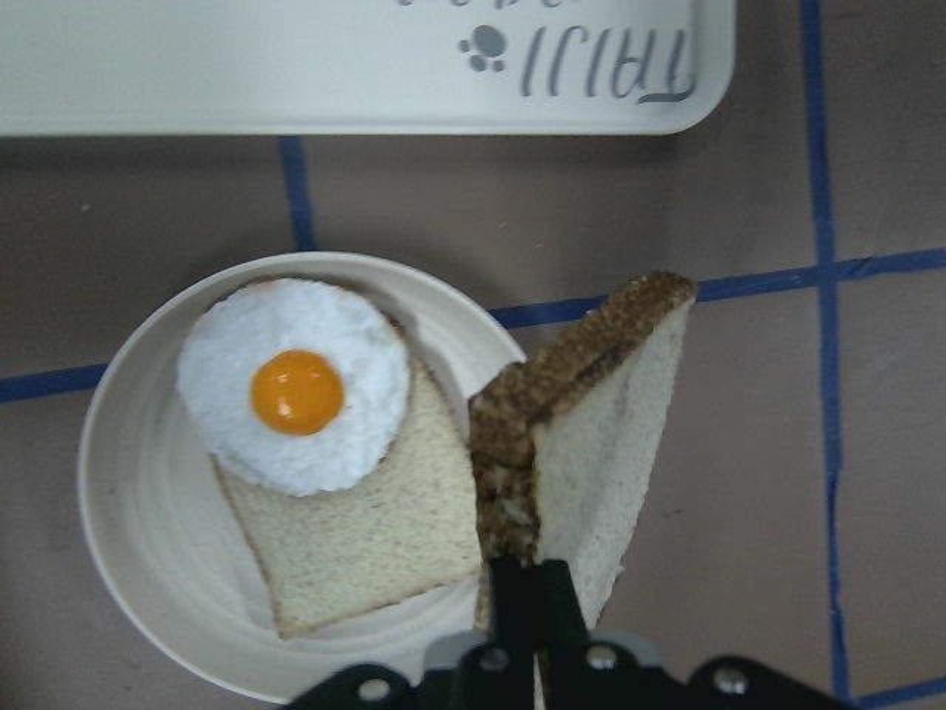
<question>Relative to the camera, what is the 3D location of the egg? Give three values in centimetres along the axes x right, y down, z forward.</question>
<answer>(-7.3, 0.6, 27.4)</answer>
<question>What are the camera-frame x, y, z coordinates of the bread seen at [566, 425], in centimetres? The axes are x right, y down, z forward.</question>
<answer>(2.1, 1.6, 15.6)</answer>
